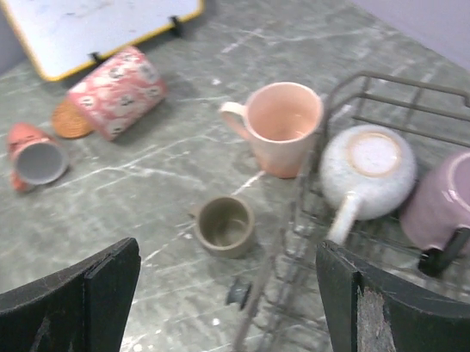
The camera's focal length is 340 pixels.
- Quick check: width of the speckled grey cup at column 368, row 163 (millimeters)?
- 96 mm
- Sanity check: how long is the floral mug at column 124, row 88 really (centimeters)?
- 11.7 cm
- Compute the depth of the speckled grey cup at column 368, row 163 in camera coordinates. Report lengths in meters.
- 0.327 m
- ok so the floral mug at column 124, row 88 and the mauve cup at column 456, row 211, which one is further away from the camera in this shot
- The floral mug
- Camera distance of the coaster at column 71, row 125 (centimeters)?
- 54.2 cm
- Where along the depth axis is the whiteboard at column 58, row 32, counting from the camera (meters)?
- 0.554 m
